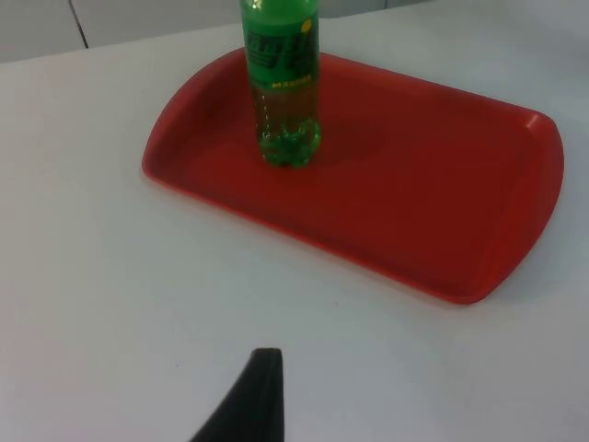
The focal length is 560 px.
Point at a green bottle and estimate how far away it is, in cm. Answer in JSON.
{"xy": [281, 28], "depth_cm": 43.5}
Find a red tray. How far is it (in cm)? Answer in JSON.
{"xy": [430, 186], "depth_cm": 53.3}
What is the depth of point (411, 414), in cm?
39.7
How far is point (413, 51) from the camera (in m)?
0.679
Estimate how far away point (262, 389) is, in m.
0.096
